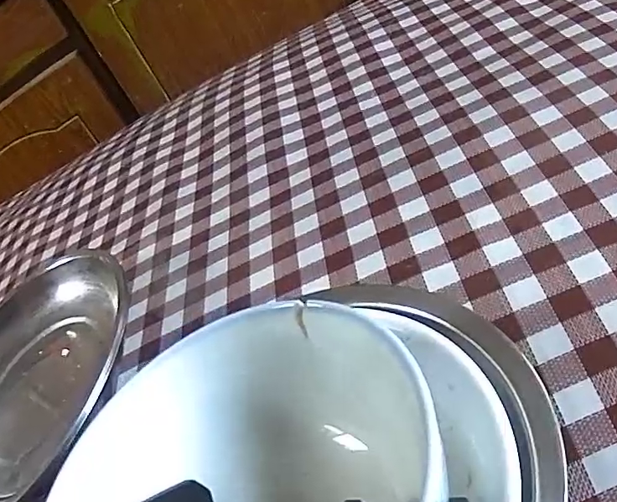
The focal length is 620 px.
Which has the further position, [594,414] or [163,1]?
[163,1]

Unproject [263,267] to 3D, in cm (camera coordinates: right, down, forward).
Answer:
(-2.6, 0.9, 35.9)

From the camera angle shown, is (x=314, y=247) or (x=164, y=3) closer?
(x=314, y=247)

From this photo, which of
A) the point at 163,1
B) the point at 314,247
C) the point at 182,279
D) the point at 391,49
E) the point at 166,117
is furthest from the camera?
the point at 163,1

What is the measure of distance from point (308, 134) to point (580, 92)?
0.198 m

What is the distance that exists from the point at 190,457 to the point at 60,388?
0.228 m

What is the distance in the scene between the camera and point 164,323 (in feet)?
1.205

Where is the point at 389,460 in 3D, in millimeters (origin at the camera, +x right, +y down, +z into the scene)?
(20, 52, 148)

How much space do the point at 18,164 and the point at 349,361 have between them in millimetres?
872

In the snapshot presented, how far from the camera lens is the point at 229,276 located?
1.207 ft

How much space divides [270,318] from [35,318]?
329 millimetres

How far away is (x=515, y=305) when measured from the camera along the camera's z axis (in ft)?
0.822

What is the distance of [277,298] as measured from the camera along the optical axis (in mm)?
331

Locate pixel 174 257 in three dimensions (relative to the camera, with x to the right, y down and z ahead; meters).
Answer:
(-0.091, 0.002, 0.418)

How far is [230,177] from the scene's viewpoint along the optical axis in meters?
0.465

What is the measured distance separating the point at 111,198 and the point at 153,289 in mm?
183

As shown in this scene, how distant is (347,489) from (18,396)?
1.047 ft

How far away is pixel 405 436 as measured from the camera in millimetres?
142

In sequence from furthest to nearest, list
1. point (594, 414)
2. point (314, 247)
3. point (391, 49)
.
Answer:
point (391, 49), point (314, 247), point (594, 414)

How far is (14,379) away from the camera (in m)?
0.410

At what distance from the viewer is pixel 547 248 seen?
26.6 centimetres

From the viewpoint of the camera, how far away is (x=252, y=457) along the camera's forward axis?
6.89 inches

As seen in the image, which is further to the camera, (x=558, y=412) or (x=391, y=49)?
(x=391, y=49)
